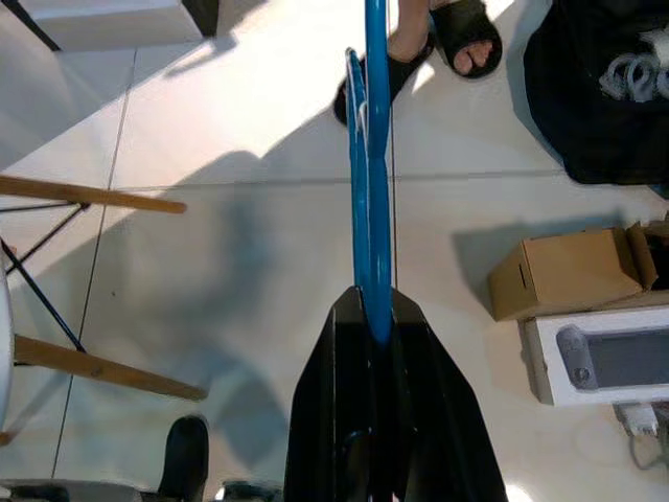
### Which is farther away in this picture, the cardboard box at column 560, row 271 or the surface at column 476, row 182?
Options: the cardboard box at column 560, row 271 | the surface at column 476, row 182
the surface at column 476, row 182

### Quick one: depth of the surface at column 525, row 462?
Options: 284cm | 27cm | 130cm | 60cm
60cm

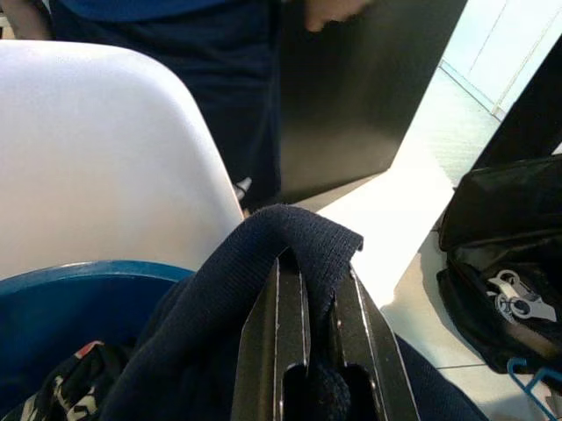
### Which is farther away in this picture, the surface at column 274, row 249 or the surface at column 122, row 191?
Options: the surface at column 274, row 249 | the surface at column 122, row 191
the surface at column 122, row 191

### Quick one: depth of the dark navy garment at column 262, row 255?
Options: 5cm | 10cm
10cm

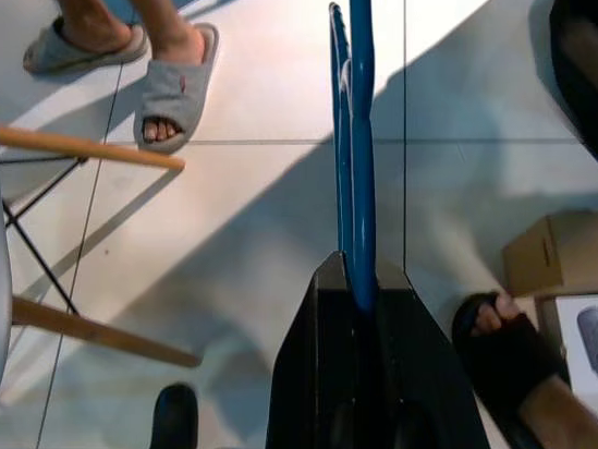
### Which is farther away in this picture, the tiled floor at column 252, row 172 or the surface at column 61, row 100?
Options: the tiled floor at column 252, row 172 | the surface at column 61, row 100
the surface at column 61, row 100

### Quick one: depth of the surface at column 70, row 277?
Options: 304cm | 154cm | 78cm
78cm

